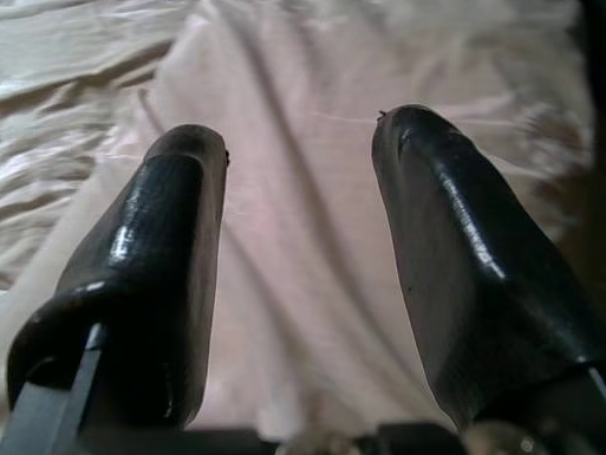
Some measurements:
Let me check the distance from point (376, 304) to point (580, 28).
a) 28 centimeters
b) 13 centimeters
c) 19 centimeters
a

Which would the camera see as farther away: point (293, 119) or point (376, 304)?
a) point (376, 304)
b) point (293, 119)
b

Estimate the camera's range to point (328, 318).
a) 15 centimeters
b) 25 centimeters
b

I'm trying to tell which is farther from the camera, point (395, 376) or point (580, 28).
a) point (395, 376)
b) point (580, 28)
b

What's the straight distance from point (328, 318) over to point (137, 102)?
a) 39 centimeters
b) 58 centimeters
c) 27 centimeters
c

